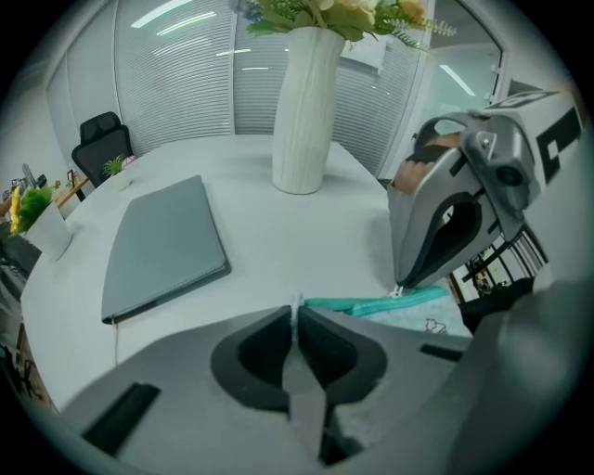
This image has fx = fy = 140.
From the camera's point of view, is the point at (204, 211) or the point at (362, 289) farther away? point at (204, 211)
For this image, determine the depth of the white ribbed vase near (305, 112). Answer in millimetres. 141
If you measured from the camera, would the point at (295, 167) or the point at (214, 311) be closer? point at (214, 311)
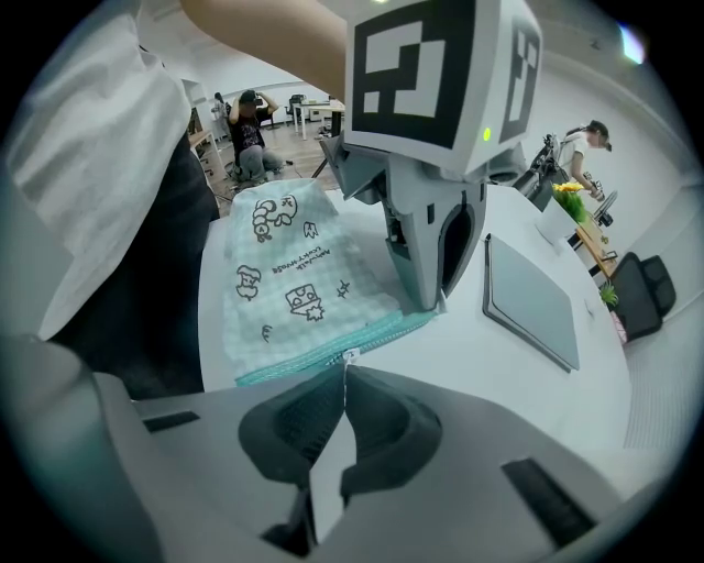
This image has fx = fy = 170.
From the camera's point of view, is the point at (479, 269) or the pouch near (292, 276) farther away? point at (479, 269)
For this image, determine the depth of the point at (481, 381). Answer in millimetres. 116
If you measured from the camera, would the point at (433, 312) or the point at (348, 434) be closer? point at (348, 434)
